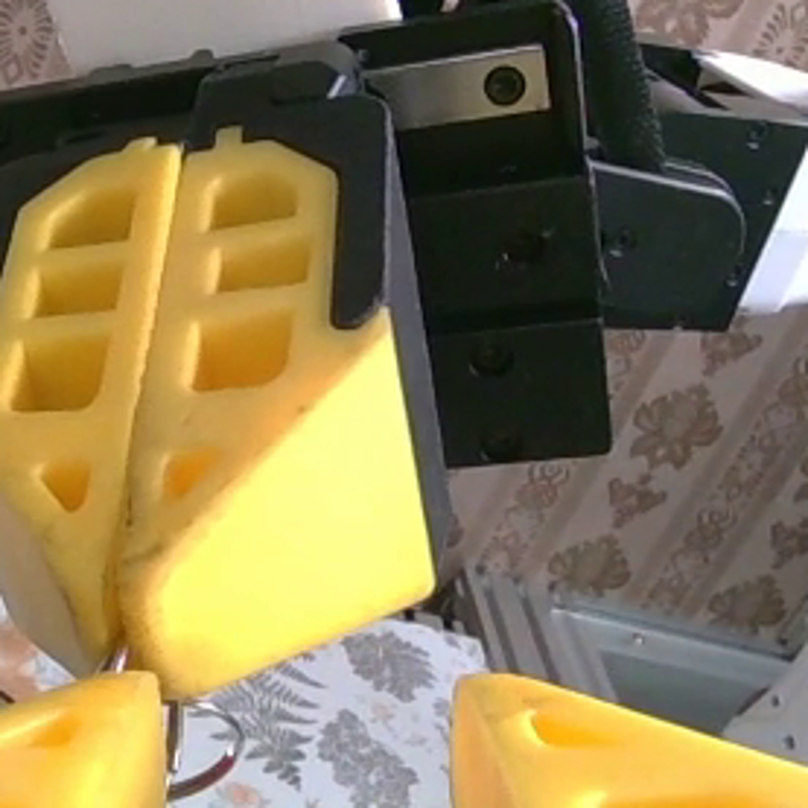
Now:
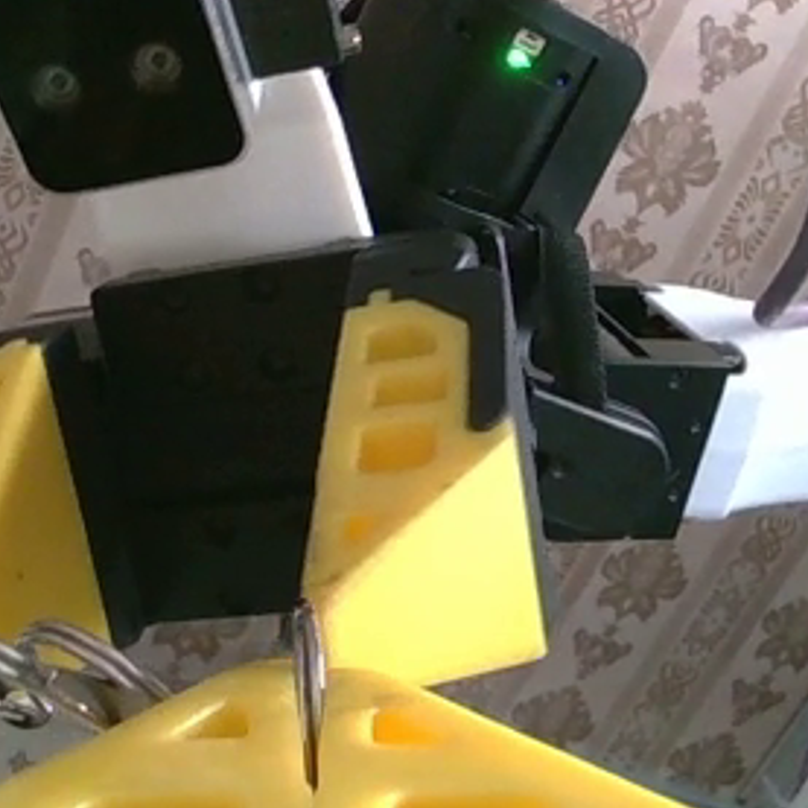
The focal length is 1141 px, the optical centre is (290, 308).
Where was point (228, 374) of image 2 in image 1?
moved
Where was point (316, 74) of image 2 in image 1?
moved
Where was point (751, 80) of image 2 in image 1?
out of view
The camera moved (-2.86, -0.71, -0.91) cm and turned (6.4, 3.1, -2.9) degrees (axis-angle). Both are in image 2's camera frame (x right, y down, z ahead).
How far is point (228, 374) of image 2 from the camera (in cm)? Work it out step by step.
In image 1: it moved, so can't triangulate
Estimated depth ≈ 20.7 cm
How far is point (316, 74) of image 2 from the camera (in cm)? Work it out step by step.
In image 1: it moved, so can't triangulate
Estimated depth ≈ 19.3 cm
